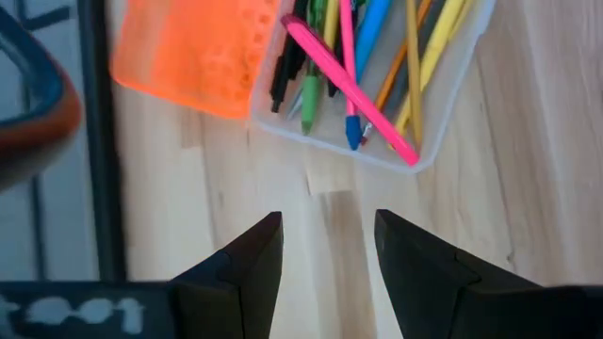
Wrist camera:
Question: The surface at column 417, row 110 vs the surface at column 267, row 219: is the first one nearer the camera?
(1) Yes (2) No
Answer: 2

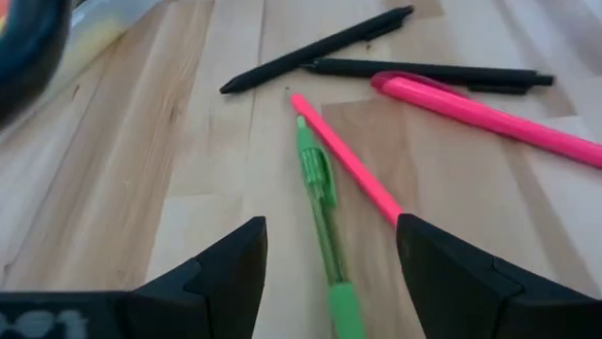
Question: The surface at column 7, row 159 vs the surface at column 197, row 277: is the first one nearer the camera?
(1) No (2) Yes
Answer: 1

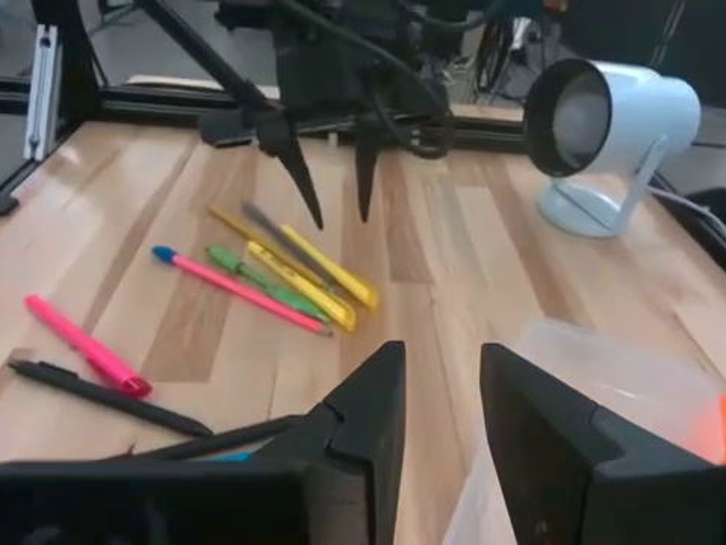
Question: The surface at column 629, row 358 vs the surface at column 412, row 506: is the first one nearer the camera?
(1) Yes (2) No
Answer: 2

